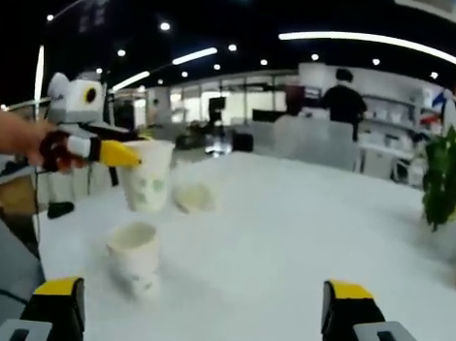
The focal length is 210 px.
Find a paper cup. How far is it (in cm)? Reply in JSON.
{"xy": [145, 181], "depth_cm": 22.9}
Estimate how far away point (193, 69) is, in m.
5.072
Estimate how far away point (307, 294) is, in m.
0.248
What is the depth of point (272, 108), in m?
4.855
